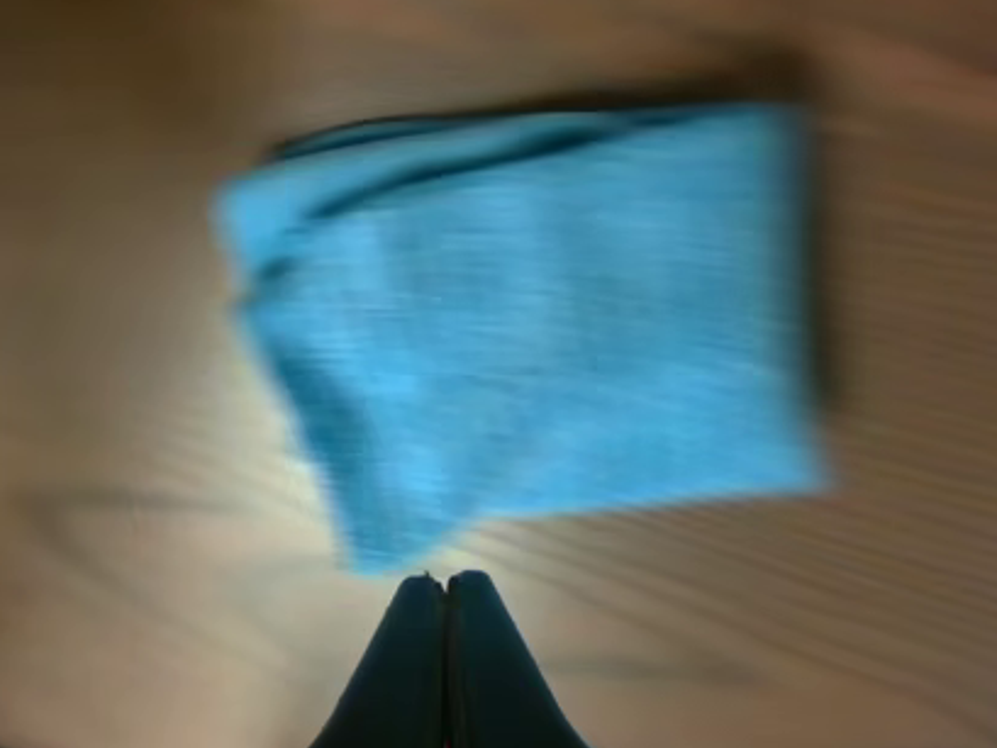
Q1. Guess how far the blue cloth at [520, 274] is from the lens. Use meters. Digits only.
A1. 0.225

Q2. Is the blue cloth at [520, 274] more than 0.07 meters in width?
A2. Yes.

